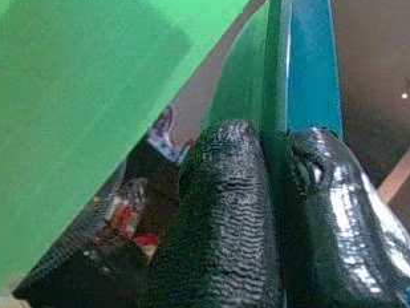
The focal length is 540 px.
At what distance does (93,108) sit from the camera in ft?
1.710

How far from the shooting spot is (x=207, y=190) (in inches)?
2.80

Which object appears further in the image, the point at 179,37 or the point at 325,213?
the point at 179,37

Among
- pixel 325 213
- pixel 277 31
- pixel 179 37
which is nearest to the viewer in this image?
pixel 325 213

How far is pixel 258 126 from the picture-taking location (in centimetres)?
9.5

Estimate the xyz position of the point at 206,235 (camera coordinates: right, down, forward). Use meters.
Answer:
(0.000, 0.009, 0.065)

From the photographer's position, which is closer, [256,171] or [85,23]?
[256,171]

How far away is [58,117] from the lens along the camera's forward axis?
1.614 feet

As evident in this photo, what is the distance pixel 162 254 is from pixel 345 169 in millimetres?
28

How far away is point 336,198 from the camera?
7.0 centimetres

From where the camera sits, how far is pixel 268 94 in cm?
9.7

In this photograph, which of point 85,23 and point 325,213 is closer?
point 325,213

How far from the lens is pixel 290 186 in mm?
77

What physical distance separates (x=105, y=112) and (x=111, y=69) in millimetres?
50

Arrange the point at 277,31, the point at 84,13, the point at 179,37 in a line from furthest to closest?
the point at 179,37 → the point at 84,13 → the point at 277,31

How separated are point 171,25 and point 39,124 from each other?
0.164m

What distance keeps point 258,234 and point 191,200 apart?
0.033 ft

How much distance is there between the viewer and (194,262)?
0.063 meters

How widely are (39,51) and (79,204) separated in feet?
0.731

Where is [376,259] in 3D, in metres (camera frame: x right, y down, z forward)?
(0.020, 0.012, 0.063)

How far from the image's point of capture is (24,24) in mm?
399

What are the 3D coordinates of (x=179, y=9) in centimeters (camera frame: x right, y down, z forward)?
(-2.5, -14.5, 53.4)

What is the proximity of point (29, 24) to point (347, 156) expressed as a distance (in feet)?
1.220
